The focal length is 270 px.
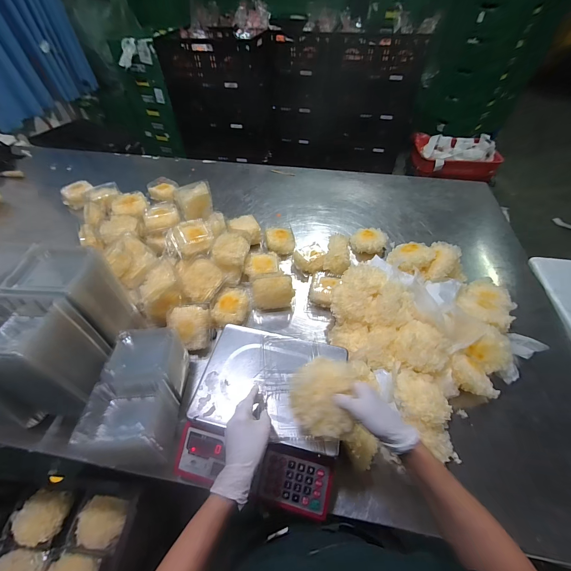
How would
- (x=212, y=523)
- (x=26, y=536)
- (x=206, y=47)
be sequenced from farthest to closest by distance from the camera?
(x=206, y=47)
(x=26, y=536)
(x=212, y=523)

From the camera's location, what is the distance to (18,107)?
177.2 centimetres

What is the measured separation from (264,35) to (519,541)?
7.600 ft

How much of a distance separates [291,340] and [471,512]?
1.295 feet

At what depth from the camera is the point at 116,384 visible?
0.545 metres

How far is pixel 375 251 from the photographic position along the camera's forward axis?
924 millimetres

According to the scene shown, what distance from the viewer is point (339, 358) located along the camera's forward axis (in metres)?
0.602

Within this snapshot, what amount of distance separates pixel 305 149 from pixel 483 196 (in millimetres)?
1385

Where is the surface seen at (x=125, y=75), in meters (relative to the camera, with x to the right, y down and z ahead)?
(-1.248, -1.639, 2.127)

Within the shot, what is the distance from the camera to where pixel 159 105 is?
2.188 meters

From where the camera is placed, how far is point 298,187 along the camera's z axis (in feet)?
3.934

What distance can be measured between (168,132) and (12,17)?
1.005 metres

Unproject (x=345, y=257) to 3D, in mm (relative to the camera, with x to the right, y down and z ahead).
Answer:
(187, -87, 850)

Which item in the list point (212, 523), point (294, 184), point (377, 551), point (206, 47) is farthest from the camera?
point (206, 47)

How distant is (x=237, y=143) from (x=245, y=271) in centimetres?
138.3

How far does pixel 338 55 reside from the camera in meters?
1.673

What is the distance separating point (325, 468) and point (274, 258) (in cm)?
56.2

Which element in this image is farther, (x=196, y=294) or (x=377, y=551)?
(x=196, y=294)

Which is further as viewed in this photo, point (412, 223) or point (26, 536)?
point (412, 223)

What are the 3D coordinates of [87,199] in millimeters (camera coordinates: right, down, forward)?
(-723, -314, 995)

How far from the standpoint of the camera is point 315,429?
41.4cm

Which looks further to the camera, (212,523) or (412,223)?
(412,223)

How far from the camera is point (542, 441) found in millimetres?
590
